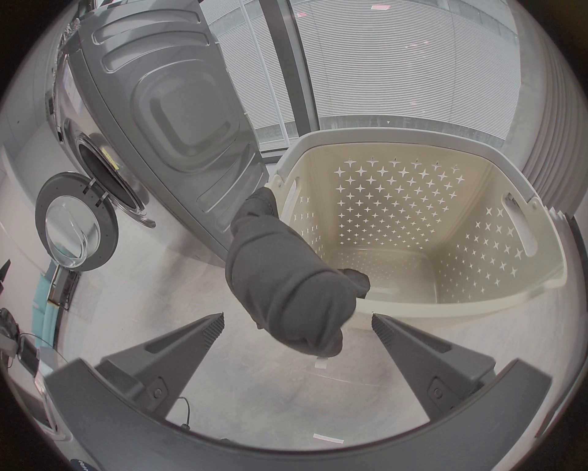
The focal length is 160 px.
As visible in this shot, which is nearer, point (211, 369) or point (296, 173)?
point (296, 173)

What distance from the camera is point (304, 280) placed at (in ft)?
0.30

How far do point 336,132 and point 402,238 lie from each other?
1.036 ft

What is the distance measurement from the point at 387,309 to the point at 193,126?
1.509ft

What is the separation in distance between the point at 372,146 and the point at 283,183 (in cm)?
16.4

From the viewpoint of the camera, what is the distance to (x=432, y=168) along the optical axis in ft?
0.71

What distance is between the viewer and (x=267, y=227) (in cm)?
13.0

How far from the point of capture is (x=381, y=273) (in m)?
0.41

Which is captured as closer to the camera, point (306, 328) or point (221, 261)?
point (306, 328)

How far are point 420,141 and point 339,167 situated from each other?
0.15 m

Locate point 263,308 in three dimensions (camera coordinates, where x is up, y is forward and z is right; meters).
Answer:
(-0.046, 0.093, -0.020)

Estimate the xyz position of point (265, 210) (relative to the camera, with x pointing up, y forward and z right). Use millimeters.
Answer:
(24, 153, -29)

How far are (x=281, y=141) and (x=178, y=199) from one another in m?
0.76

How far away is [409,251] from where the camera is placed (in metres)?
0.40

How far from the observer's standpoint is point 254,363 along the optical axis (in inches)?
13.73

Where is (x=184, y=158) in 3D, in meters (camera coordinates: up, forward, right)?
(0.165, 0.282, -0.238)

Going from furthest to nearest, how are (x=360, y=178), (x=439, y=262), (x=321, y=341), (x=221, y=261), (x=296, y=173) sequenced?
(x=221, y=261), (x=439, y=262), (x=360, y=178), (x=296, y=173), (x=321, y=341)

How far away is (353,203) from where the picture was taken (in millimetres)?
334

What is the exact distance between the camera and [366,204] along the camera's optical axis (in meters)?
0.33

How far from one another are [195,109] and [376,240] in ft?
1.86

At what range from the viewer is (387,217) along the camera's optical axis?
0.34 metres

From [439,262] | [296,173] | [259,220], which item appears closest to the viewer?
[259,220]

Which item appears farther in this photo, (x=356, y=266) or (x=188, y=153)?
(x=356, y=266)
